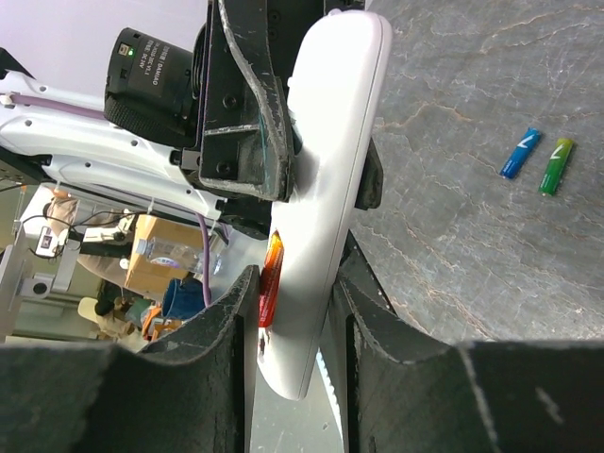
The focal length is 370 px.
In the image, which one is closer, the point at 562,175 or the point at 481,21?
the point at 562,175

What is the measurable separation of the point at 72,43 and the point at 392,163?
544 millimetres

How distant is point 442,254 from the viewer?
0.34m

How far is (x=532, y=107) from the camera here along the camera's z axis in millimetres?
306

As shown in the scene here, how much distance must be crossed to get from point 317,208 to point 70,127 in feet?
0.98

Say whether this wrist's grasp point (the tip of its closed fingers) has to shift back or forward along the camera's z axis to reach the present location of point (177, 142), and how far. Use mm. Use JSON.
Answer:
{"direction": "forward", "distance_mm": 127}

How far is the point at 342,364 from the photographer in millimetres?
97

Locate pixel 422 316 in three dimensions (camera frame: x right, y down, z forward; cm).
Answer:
(11.3, 8.3, 34.2)

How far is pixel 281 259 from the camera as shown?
0.13m

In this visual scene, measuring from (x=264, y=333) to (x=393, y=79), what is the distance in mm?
436

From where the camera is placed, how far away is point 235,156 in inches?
6.65

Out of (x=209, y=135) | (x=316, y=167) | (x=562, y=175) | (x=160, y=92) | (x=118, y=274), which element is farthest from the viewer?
(x=118, y=274)

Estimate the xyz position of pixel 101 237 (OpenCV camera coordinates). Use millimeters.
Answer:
(-717, 37, 1322)

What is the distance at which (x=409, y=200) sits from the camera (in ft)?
1.30

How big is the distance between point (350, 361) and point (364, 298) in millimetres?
26

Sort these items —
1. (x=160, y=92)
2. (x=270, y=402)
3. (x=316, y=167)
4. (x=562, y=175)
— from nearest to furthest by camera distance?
(x=316, y=167)
(x=160, y=92)
(x=562, y=175)
(x=270, y=402)

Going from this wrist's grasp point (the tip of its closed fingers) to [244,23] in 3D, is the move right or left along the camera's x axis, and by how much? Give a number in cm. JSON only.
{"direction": "left", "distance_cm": 2.0}

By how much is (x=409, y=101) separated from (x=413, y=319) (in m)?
0.26

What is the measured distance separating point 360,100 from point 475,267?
10.15 inches

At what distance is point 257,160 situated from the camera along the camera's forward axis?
0.457ft

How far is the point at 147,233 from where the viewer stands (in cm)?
81.2

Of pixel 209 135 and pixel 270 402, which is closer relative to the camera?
pixel 209 135

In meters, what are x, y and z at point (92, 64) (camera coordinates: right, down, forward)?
(-0.346, -0.271, 0.608)

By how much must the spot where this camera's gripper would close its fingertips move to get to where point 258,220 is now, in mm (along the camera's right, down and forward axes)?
(-49, -26, 300)

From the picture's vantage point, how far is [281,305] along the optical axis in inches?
5.18

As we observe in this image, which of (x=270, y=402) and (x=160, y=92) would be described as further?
(x=270, y=402)

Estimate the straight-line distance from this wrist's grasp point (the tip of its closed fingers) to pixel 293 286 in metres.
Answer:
0.02
